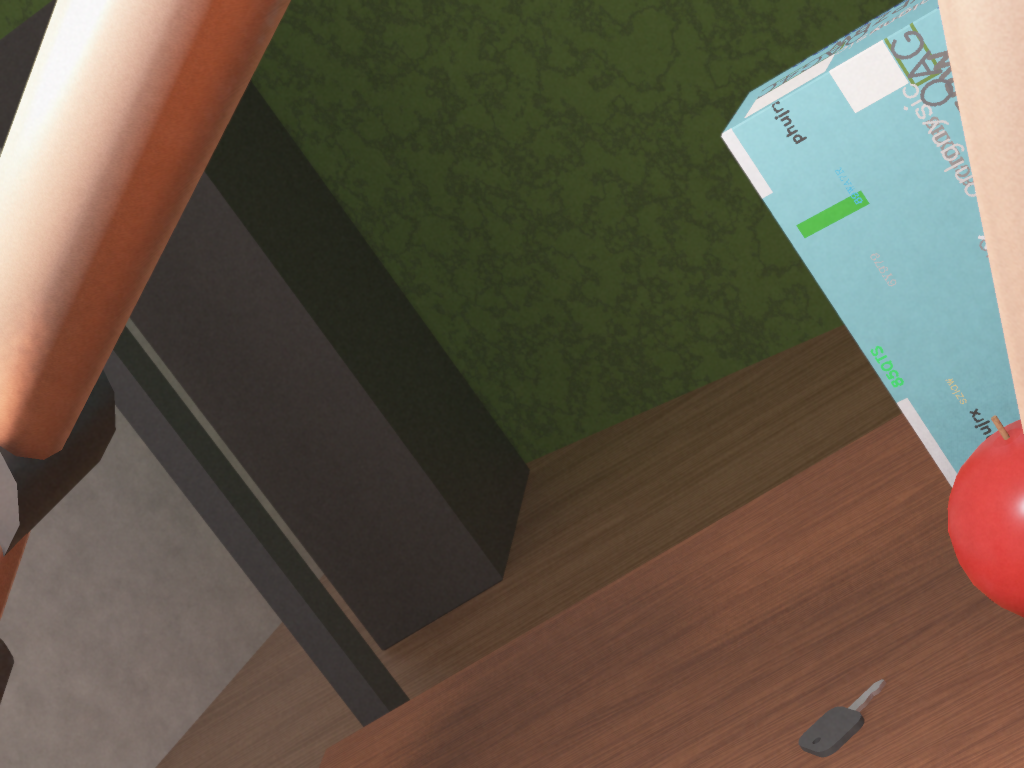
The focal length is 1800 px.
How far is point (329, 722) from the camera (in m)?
3.436
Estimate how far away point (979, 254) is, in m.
0.781
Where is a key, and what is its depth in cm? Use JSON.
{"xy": [837, 725], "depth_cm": 75.2}
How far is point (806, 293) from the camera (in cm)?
360.9
